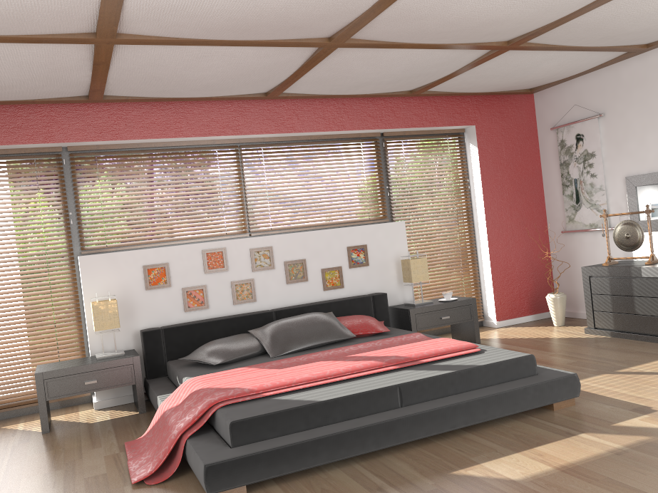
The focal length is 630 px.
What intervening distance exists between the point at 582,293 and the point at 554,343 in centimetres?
125

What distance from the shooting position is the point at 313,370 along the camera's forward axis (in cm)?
371

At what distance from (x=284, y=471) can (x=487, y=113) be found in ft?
15.5

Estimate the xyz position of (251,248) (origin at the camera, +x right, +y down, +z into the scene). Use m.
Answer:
(-0.67, 0.02, 5.43)

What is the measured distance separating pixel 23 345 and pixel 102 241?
1.01 meters

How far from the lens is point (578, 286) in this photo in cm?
648

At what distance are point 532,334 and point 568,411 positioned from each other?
244 cm

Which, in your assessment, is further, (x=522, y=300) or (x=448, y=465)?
(x=522, y=300)

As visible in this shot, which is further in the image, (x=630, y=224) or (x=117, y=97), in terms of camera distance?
(x=630, y=224)

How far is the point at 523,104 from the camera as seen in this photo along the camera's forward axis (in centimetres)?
672

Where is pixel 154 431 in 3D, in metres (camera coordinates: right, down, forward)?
(-1.04, 1.11, 3.79)

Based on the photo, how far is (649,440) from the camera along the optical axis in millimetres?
2984

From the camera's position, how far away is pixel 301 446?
2.99m

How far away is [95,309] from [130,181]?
4.00ft

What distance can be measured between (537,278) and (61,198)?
15.5 feet

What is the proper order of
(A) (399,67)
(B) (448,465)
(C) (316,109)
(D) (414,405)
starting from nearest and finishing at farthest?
(B) (448,465), (D) (414,405), (A) (399,67), (C) (316,109)

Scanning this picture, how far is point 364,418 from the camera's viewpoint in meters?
3.24

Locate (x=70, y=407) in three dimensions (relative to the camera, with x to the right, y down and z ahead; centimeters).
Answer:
(-207, 130, 510)

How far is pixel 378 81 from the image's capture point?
5.04 m

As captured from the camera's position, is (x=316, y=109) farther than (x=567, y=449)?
Yes

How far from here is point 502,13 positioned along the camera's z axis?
3.70 m

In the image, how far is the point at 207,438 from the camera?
321cm

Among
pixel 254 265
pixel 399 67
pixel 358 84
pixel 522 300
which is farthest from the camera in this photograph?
pixel 522 300
